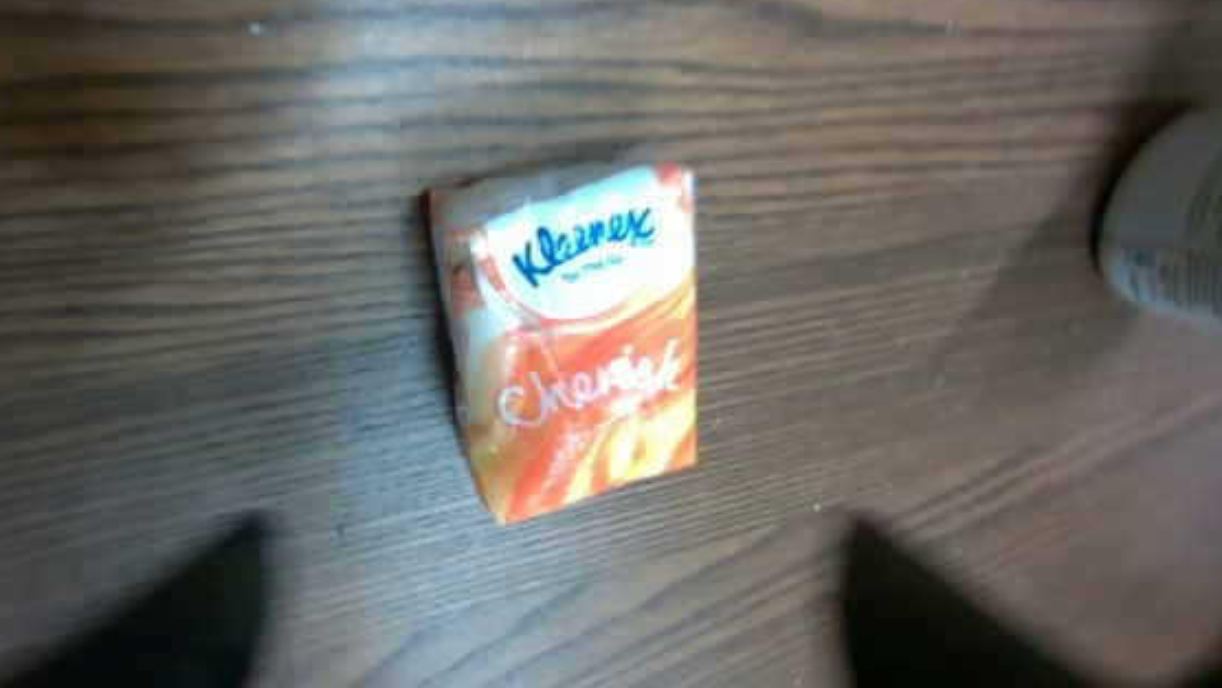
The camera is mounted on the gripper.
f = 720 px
Judging by the image, how wide do you think the packet is?
(A) 5.2 cm (B) 7.5 cm
Answer:
A
depth of the packet
(A) 13.5 cm (B) 6.3 cm
Answer:
A
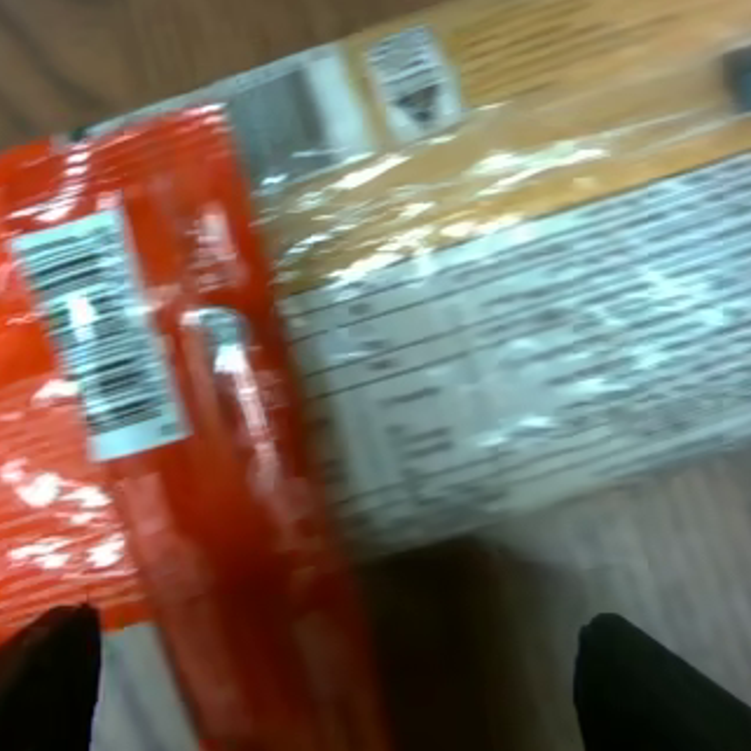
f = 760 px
Judging by the image, how wide do you think the white barcode at column 76, row 256 is?
Answer:
1.3 cm
depth of the white barcode at column 76, row 256
(A) 10.9 cm (B) 22.5 cm
Answer:
A
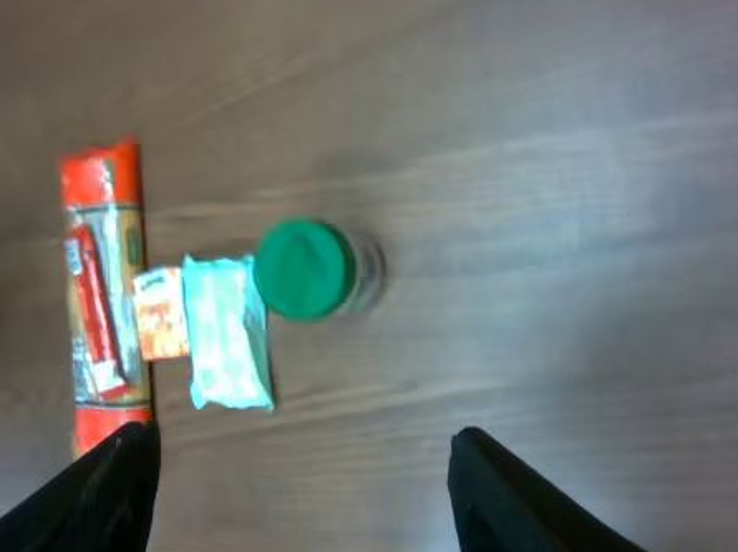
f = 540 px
Judging by the image, how wide do you think the teal packet is?
(A) 6.6 cm (B) 11.1 cm
Answer:
A
depth of the teal packet
(A) 96.7 cm (B) 65.1 cm (C) 143.5 cm (D) 43.9 cm
Answer:
D
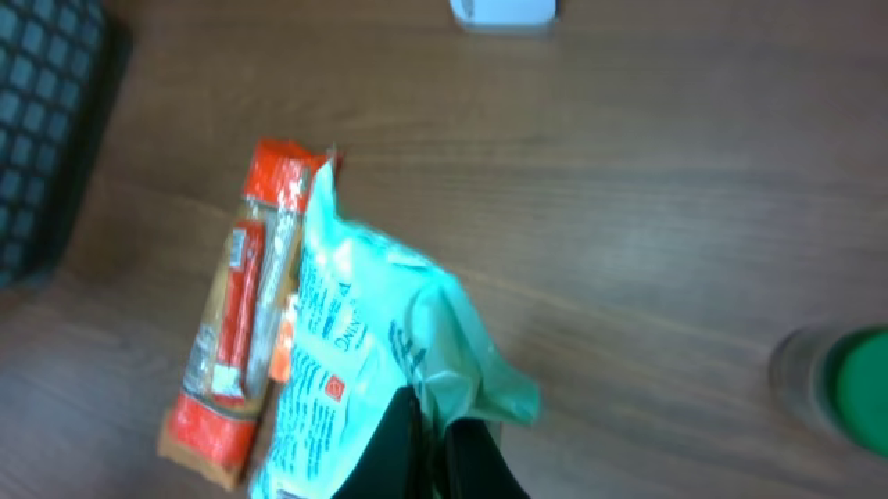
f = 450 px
depth of the white barcode at column 239, row 237
(A) 39.1 cm (B) 21.2 cm
Answer:
A
